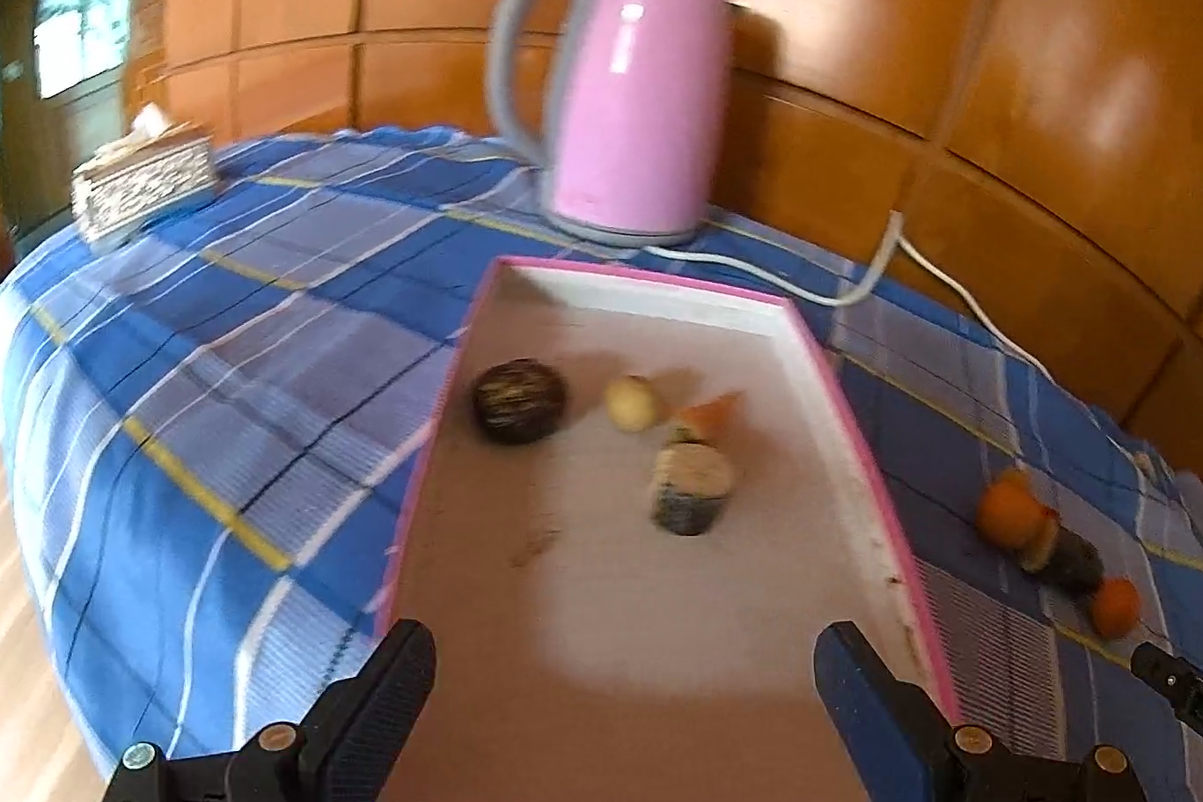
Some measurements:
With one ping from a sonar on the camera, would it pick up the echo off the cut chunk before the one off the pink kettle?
yes

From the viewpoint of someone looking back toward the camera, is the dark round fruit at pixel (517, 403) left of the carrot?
no

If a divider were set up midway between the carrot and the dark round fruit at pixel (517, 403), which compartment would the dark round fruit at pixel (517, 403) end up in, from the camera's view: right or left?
left

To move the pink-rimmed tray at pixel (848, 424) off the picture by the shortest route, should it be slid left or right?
right

